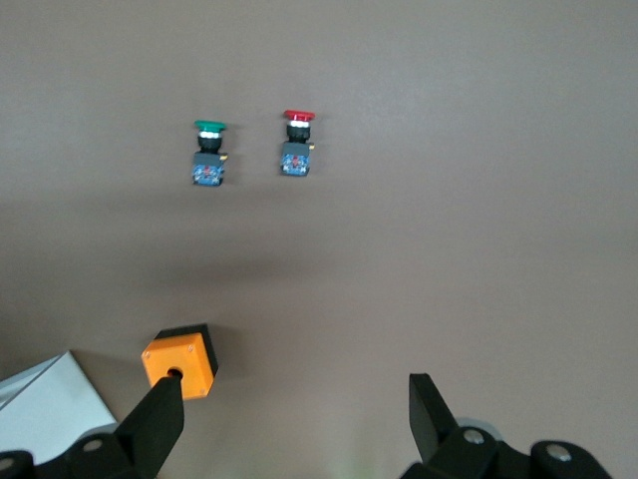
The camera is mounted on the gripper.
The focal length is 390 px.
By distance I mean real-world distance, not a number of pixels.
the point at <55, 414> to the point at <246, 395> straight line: 25.1 cm.
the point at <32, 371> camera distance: 55.0 cm.
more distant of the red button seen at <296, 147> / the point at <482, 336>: The point at <482, 336>.
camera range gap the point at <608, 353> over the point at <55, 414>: 8.5 cm.
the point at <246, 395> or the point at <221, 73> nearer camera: The point at <221, 73>.
